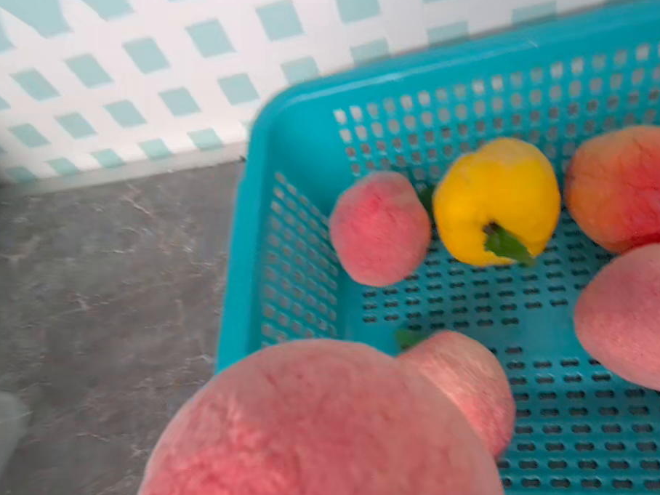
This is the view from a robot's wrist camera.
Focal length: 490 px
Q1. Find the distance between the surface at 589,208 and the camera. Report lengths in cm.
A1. 29.2 cm

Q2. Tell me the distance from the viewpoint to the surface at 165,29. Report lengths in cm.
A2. 40.2 cm

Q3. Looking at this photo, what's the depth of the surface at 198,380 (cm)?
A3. 36.7 cm

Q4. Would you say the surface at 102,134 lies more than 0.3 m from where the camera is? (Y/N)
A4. Y

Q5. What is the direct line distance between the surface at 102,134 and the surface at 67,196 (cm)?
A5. 7.0 cm

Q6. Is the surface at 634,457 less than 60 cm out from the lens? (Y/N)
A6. Y

